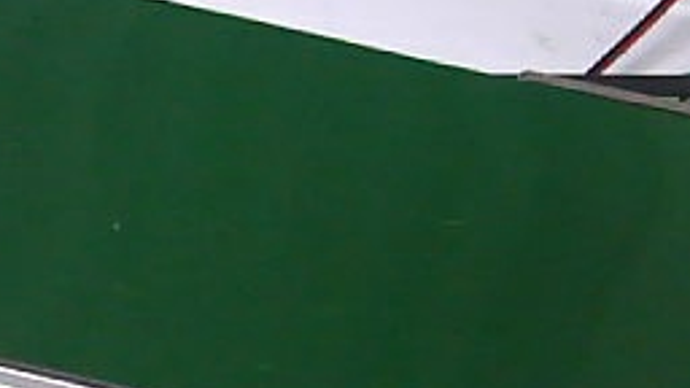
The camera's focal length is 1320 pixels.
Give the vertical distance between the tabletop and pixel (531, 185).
It's 2.6 inches up.
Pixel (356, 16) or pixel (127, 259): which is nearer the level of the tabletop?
It's pixel (356, 16).
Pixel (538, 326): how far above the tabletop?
Its height is 2.6 inches.
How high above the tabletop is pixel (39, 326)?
It's 2.6 inches up.
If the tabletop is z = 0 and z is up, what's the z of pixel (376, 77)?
It's 2.6 inches up.
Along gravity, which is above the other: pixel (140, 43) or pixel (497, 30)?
Pixel (140, 43) is higher.
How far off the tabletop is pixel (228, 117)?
Its height is 2.6 inches.
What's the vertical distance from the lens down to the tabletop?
It's 13.0 inches up.
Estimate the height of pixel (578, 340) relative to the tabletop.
It's 2.6 inches up.
